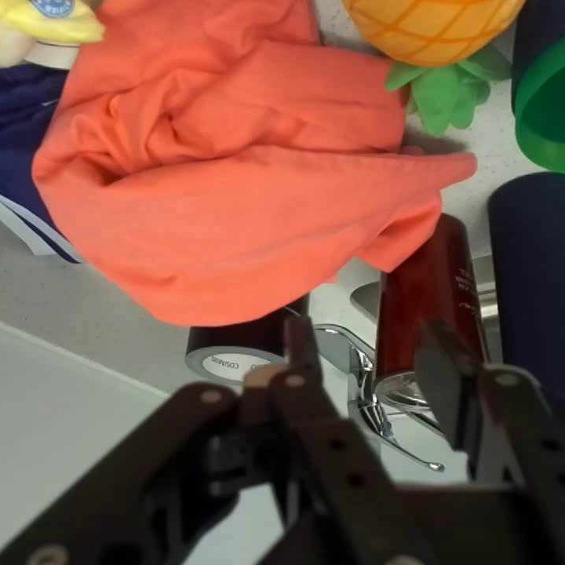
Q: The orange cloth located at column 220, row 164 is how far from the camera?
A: 32.5 cm
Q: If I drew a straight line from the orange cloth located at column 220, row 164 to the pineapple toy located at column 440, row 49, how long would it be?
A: 13.0 cm
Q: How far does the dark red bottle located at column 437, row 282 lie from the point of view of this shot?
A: 43.5 cm
